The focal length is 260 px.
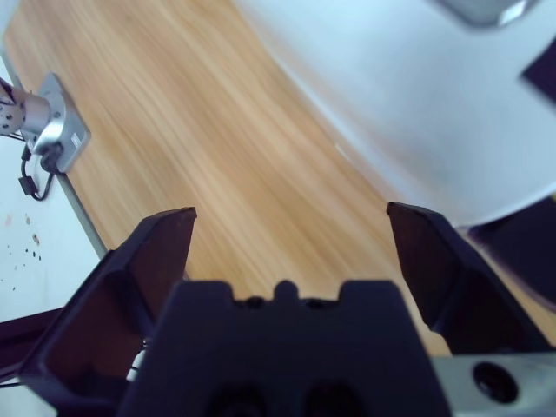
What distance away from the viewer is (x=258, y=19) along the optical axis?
0.462 ft

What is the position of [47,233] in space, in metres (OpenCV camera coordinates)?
(-0.467, 0.025, 0.497)

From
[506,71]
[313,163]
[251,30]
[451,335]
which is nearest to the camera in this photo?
[506,71]

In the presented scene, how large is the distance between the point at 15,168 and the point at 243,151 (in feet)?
1.879

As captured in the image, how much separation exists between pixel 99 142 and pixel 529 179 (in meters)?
0.548

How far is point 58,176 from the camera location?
1.586ft

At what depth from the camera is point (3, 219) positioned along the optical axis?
0.563 meters

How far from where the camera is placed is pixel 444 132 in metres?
0.085

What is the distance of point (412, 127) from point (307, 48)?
0.201 ft

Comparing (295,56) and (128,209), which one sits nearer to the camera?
(295,56)

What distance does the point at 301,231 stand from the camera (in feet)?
1.021

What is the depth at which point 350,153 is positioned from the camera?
29.1 cm

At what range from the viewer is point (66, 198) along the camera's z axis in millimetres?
475

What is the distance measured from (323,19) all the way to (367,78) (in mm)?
28

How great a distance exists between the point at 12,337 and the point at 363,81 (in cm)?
32.7

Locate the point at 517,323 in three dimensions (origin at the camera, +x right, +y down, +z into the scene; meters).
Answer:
(0.057, 0.025, 0.062)

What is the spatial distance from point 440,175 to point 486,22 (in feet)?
0.158

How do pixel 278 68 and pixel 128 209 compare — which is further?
pixel 128 209

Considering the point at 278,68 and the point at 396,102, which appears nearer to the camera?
the point at 396,102

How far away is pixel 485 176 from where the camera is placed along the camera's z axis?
3.19 inches

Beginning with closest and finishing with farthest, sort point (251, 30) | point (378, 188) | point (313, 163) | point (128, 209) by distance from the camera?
point (378, 188) < point (313, 163) < point (251, 30) < point (128, 209)

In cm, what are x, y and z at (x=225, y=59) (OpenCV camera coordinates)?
(-8.1, -21.9, 34.9)

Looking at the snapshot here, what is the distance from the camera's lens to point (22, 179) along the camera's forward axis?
0.482 metres
